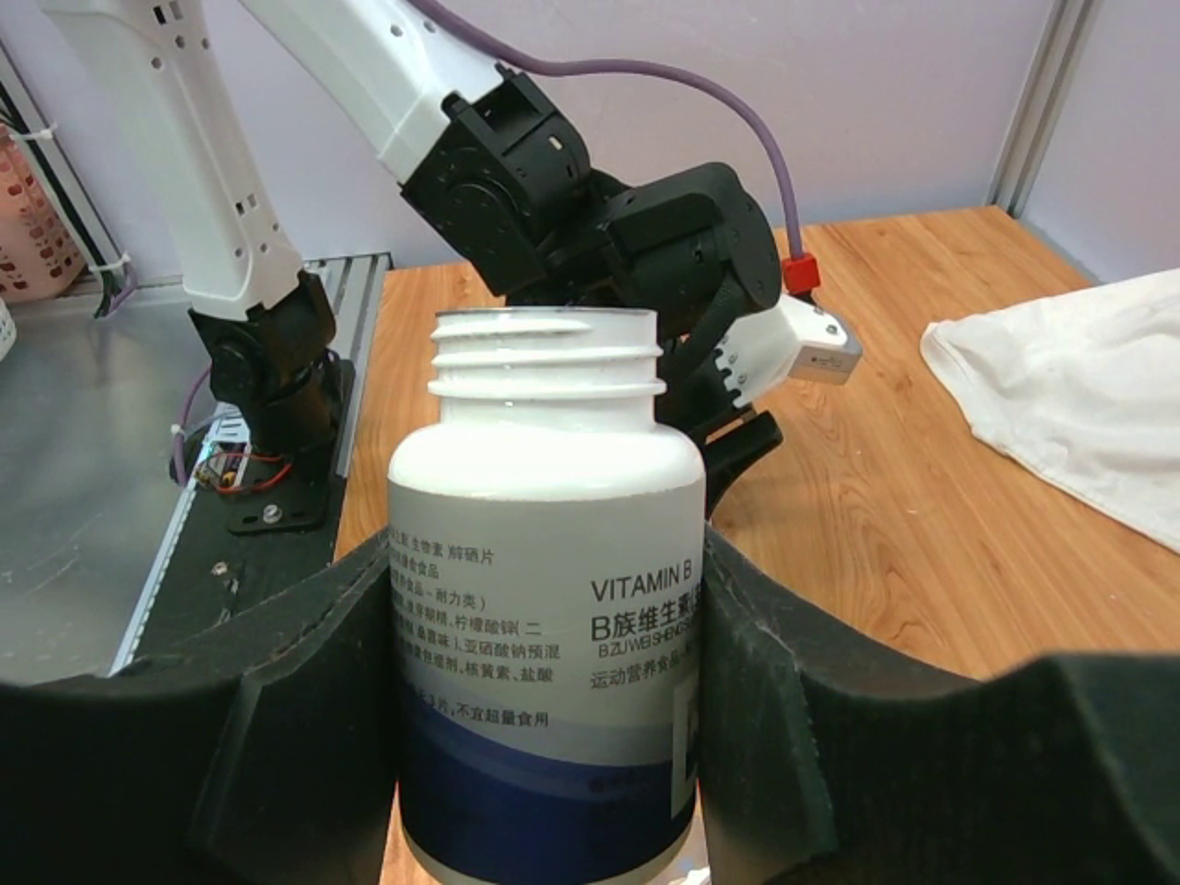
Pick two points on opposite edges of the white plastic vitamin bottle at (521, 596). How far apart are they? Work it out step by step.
Real span ≈ 4.4 cm
Endpoints: (395, 596), (697, 596)
Apparent span = 697 − 395 = 302 px
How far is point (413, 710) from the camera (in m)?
0.105
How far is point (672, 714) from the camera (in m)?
0.105
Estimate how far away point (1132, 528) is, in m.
0.482
